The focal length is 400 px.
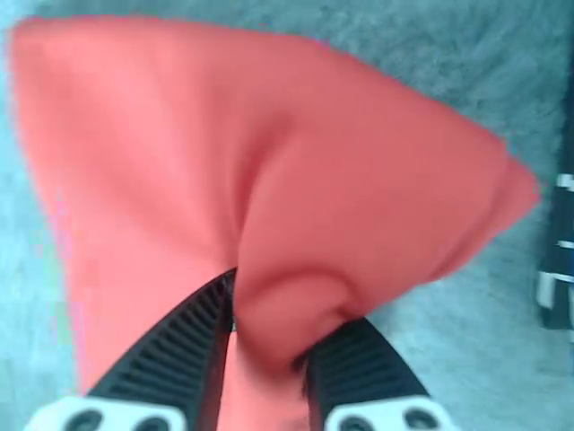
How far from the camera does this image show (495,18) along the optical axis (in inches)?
4.89

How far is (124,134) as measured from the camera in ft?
0.451

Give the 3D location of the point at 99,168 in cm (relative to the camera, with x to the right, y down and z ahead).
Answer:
(-6.9, -1.7, 14.3)

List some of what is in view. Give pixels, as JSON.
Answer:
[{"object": "red shirt", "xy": [269, 162]}]

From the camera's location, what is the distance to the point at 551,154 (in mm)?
142

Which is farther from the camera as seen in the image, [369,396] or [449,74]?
[449,74]

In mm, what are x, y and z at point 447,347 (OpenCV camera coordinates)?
(68, 59, 182)

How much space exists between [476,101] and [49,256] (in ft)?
0.578

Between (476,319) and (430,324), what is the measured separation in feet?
0.063

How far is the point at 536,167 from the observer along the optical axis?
0.144 m

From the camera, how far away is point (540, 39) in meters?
0.126

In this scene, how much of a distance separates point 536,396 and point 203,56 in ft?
0.681

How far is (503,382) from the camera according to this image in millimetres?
189

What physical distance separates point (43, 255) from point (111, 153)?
0.215 ft

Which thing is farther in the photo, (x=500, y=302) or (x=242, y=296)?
(x=500, y=302)

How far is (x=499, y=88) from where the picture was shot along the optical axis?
0.133 m

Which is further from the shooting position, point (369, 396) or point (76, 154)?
point (76, 154)

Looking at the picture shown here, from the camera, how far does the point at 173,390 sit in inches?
3.25
